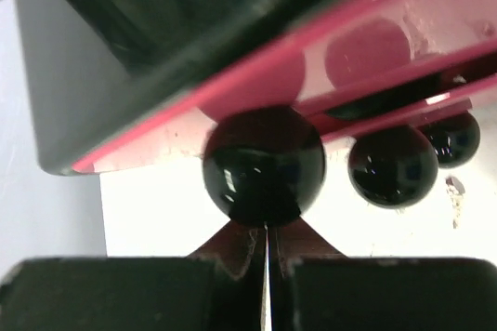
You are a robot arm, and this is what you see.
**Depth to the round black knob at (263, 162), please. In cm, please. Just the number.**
7.7

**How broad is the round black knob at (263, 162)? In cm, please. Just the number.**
2.8

